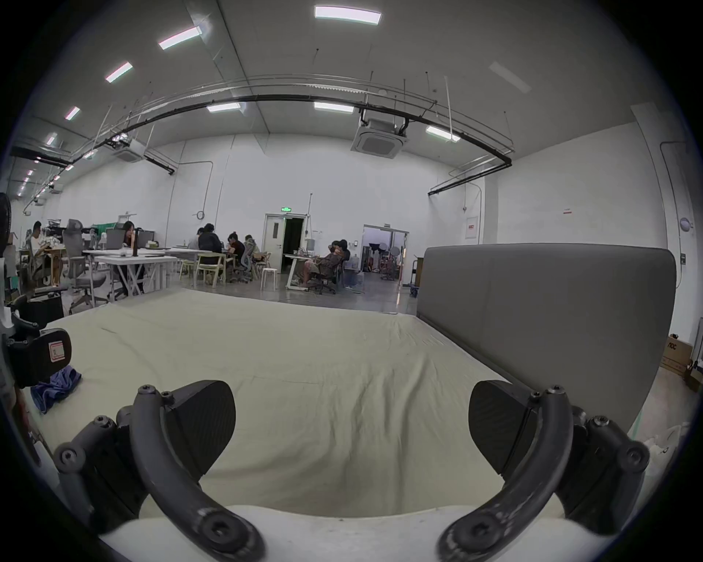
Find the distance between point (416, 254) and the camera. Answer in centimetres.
767.1 centimetres from the camera.

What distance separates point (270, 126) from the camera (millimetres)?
Point (270, 126) sits about 5805 millimetres away.

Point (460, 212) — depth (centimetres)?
Estimated at 762.5 centimetres.

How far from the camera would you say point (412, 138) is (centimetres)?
Estimated at 598.7 centimetres.

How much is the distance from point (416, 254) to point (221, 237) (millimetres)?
approx 7316 millimetres

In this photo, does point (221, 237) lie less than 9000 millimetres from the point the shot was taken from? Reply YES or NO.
YES.

